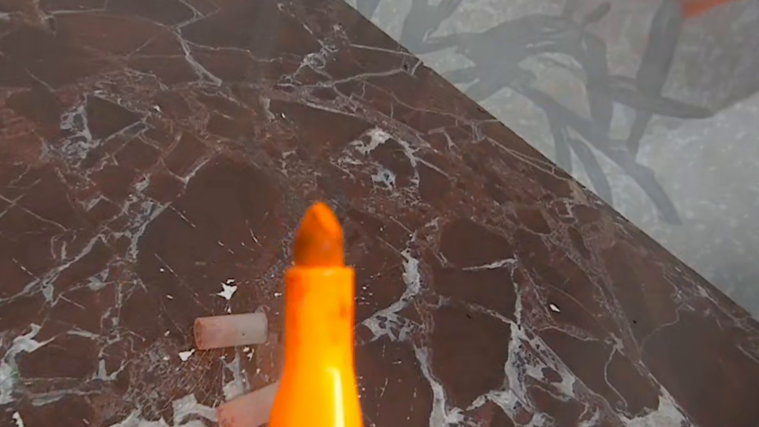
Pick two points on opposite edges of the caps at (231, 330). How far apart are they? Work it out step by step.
True size ~ 3.9 cm
Edge pixels: (193, 335), (268, 326)
Size in pixels = sqrt((268 - 193)**2 + (335 - 326)**2) = 76 px
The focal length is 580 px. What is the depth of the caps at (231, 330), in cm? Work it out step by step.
Distance = focal length * true size / size in pixels = 580 * 3.9 / 76 = 29.8 cm
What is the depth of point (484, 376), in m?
0.352
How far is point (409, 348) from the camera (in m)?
0.346
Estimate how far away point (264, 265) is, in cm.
35.0
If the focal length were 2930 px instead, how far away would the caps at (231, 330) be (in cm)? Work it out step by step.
Distance = focal length * true size / size in pixels = 2930 * 3.9 / 76 = 150.4 cm
